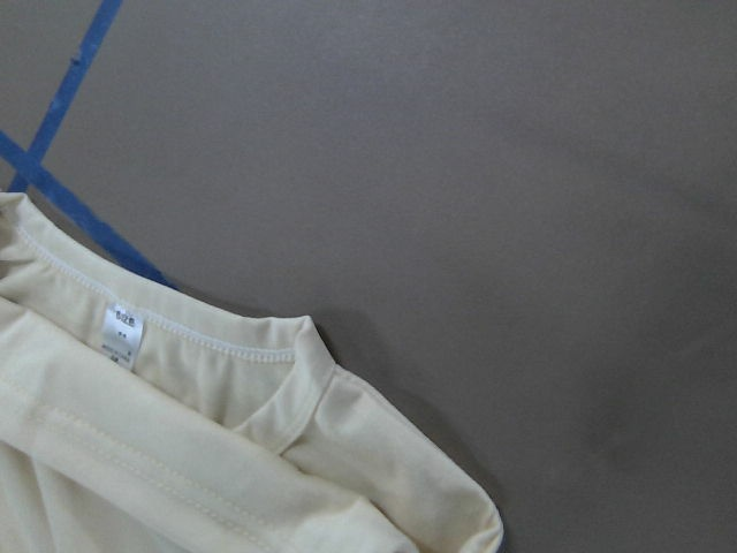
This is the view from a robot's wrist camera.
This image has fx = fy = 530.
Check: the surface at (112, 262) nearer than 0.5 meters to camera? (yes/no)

Yes.

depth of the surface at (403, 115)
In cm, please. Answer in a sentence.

The camera sees the surface at (403, 115) at a depth of 18.5 centimeters.

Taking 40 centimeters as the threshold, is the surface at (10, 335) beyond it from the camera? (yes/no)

No.

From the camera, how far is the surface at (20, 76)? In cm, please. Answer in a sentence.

The surface at (20, 76) sits 24.4 centimeters from the camera.

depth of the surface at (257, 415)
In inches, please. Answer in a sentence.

Along the camera's viewing axis, the surface at (257, 415) is 7.8 inches out.

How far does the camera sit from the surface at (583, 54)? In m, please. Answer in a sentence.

The camera is separated from the surface at (583, 54) by 0.166 meters.

